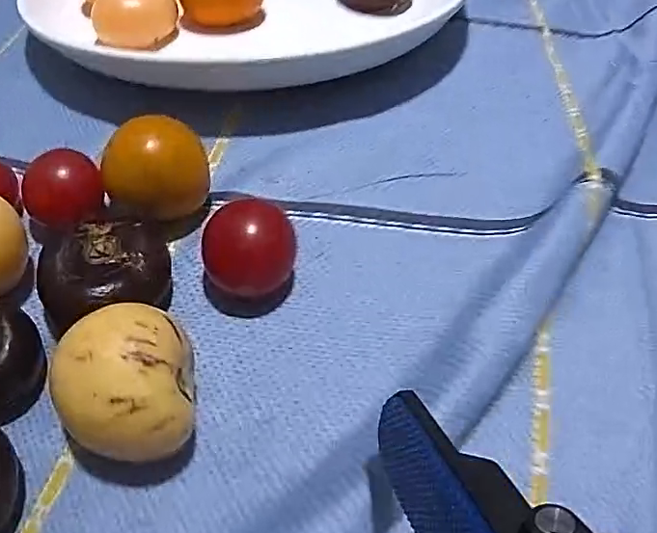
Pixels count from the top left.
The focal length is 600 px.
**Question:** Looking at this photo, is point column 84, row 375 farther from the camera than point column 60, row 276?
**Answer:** No

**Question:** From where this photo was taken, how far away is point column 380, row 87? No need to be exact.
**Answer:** 271 mm

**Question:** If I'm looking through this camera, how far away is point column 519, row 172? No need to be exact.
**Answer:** 236 mm

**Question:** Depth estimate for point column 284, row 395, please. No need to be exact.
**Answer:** 170 mm

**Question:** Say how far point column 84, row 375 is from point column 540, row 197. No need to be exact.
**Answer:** 179 mm

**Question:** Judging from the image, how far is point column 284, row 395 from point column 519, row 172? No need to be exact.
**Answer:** 136 mm

